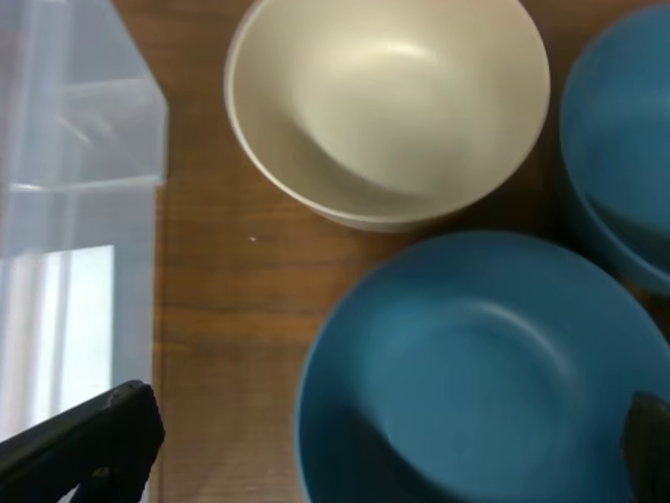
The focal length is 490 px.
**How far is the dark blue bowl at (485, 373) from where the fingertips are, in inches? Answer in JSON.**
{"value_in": 7.3}

